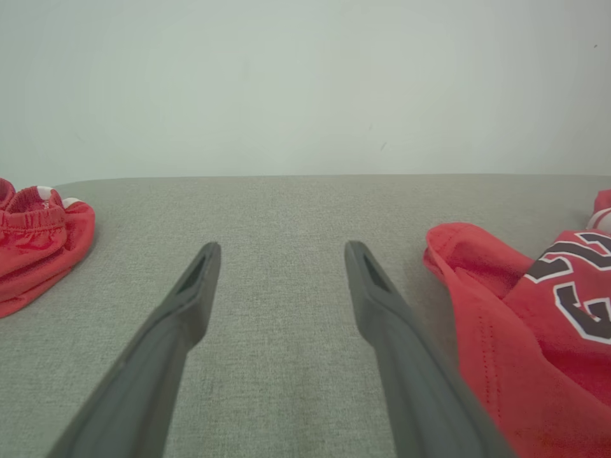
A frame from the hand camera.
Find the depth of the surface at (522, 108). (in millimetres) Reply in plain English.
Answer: It's roughly 651 mm from the lens.
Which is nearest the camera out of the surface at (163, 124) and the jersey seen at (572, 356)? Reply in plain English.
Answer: It's the jersey seen at (572, 356).
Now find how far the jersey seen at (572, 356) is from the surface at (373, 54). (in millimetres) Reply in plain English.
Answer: Estimated: 546 mm.
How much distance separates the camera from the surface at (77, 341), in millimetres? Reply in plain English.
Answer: Roughly 196 mm from the viewpoint.
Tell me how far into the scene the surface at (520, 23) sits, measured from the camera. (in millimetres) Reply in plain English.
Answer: Approximately 573 mm.
